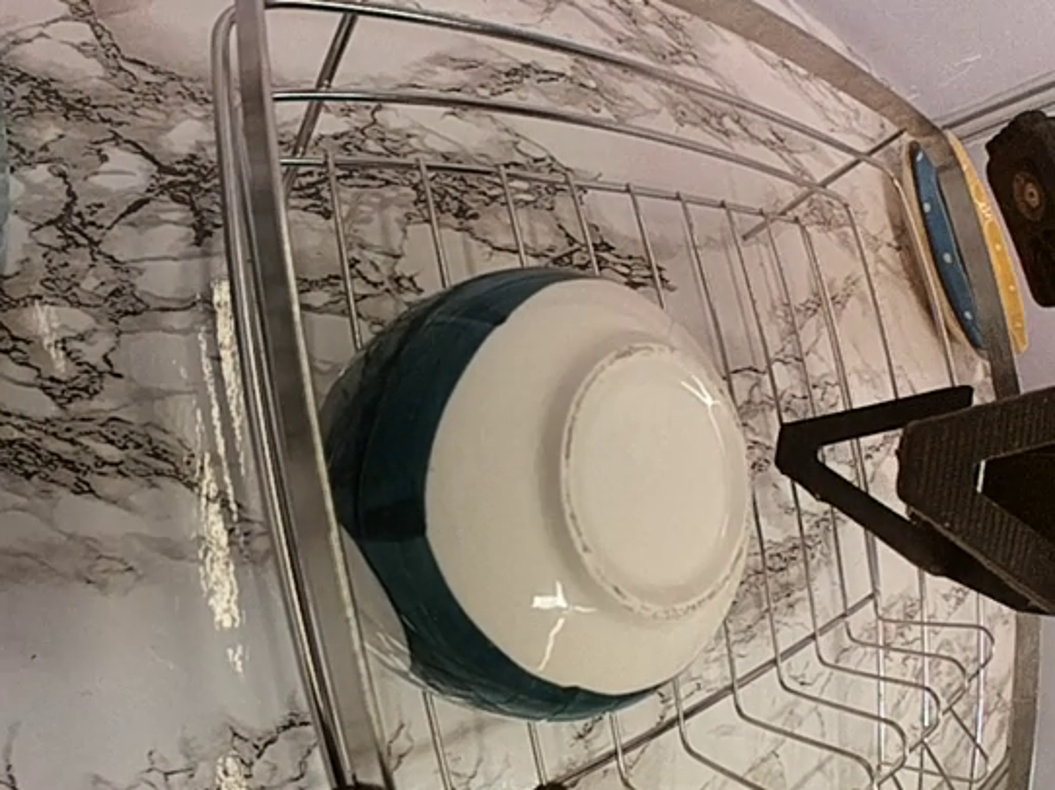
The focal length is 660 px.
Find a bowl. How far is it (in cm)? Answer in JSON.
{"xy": [534, 440], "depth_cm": 11.7}
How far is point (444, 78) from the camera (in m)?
0.223
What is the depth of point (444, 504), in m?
0.116
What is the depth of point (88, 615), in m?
0.154
